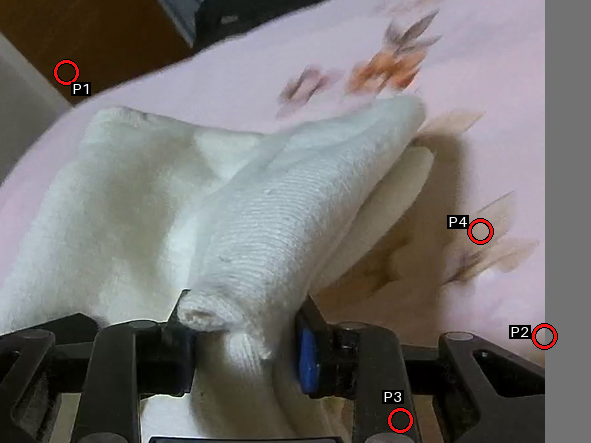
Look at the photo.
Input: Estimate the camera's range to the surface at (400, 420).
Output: The depth is 0.07 m.
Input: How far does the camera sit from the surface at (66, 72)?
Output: Roughly 2.25 m.
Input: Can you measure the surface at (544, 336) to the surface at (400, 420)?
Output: roughly 0.14 m
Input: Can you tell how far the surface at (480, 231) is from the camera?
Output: 0.22 m or so.
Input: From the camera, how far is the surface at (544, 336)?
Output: Looks like 0.18 m.
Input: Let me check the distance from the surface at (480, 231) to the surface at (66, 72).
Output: Somewhere around 2.45 m.
